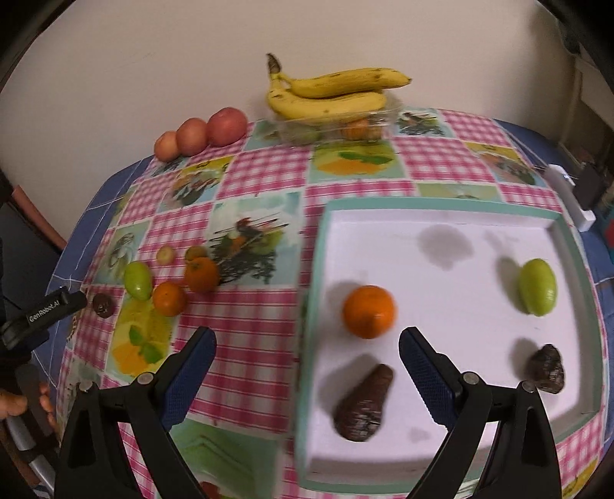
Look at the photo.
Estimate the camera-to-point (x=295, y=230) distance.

Roughly 239 millimeters

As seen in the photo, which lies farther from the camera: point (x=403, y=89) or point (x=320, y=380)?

Point (x=403, y=89)

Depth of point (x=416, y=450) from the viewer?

Roughly 114 millimeters

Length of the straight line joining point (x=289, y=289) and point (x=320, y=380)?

Roughly 84 millimeters

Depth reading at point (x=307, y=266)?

Roughly 214 millimeters

